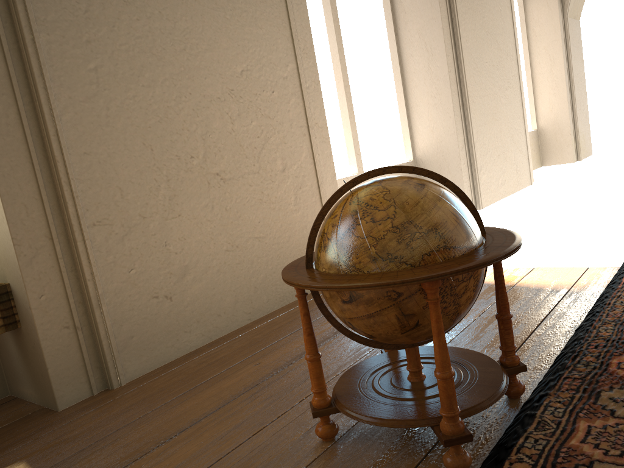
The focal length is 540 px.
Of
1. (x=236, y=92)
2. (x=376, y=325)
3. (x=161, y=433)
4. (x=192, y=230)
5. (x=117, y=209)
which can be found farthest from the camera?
(x=236, y=92)

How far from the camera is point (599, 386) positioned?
3.03 meters

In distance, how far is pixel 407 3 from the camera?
9.83 meters

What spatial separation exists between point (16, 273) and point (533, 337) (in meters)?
3.84

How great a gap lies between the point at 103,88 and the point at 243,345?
2.51 metres

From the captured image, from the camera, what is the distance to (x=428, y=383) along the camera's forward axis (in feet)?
9.73

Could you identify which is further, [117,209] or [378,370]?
[117,209]

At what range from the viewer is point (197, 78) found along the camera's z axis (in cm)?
519

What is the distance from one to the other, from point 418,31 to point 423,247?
8.41 m

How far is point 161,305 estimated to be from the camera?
15.7 feet

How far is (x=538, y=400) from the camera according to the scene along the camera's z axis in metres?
3.00

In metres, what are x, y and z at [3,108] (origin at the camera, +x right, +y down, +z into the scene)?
(-2.24, -0.99, 3.93)

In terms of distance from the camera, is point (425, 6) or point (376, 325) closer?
point (376, 325)

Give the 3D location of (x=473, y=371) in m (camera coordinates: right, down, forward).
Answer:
(0.90, 0.71, 3.01)

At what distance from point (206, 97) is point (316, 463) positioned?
3.70m

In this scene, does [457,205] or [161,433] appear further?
[161,433]

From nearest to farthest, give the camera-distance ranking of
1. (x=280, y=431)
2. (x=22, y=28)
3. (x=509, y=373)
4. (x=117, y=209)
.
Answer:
(x=509, y=373) < (x=280, y=431) < (x=22, y=28) < (x=117, y=209)

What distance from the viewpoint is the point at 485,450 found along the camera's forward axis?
267 cm

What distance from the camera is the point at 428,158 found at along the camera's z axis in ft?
33.8

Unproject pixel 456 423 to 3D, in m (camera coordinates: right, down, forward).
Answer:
(0.66, 0.82, 2.48)

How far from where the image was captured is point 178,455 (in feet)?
10.4

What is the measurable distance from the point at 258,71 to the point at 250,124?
61 centimetres

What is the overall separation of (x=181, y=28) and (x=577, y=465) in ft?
15.4
